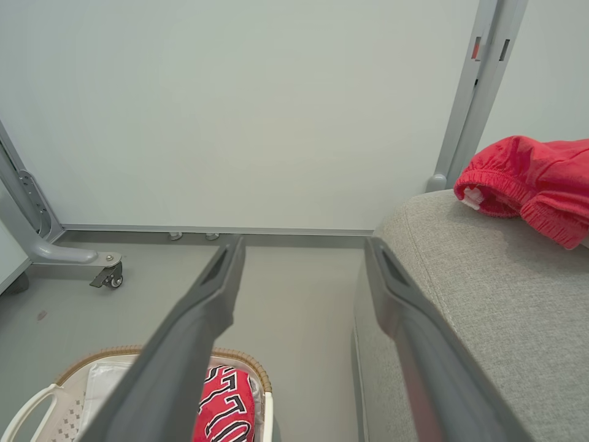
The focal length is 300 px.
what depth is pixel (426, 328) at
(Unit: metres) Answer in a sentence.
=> From the viewpoint of this photo, pixel (426, 328) is 0.070 m away.
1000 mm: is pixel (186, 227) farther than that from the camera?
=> No.
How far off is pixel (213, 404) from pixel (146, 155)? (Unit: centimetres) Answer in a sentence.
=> Going straight from pixel (146, 155) to pixel (213, 404) covers 53.3 cm.
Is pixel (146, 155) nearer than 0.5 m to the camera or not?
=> No.
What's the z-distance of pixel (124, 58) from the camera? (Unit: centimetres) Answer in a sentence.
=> Measured from the camera, pixel (124, 58) is 55.2 cm away.
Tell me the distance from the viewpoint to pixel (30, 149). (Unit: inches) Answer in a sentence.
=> The estimated depth of pixel (30, 149) from the camera is 26.2 in.
